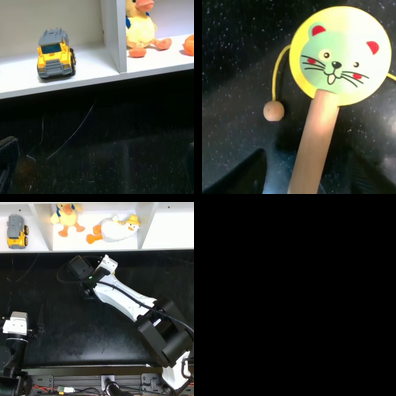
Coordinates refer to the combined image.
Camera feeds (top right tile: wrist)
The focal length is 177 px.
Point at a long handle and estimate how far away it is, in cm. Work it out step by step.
Position in the image: (313, 145)
Edges: (301, 140), (328, 147)
Size in pixels = √((328 − 301)² + (147 − 140)²) = 28 px
Physical size ≈ 1.4 cm
Depth = focal length × physical size / size in pixels = 177 × 1.4 / 28 = 8.8 cm
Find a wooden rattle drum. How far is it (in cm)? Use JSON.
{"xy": [339, 51], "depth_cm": 8.3}
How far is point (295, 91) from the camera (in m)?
0.10
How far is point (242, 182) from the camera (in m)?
0.07
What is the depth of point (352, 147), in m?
0.10
